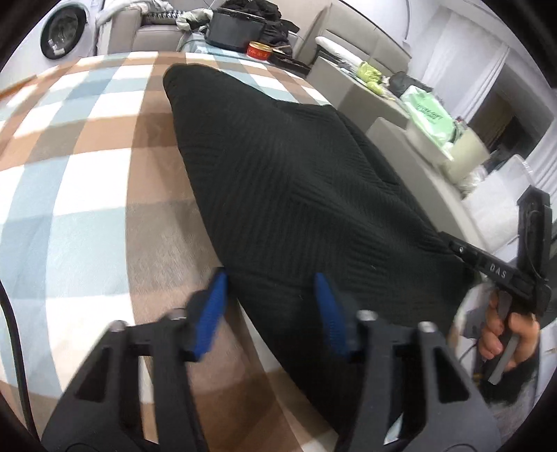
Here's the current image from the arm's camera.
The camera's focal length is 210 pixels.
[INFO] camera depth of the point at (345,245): 0.149 meters
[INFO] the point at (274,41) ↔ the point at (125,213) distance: 1.537 meters
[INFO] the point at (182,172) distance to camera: 0.169 meters
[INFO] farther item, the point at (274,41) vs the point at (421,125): the point at (274,41)
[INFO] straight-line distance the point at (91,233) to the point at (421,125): 0.487 meters
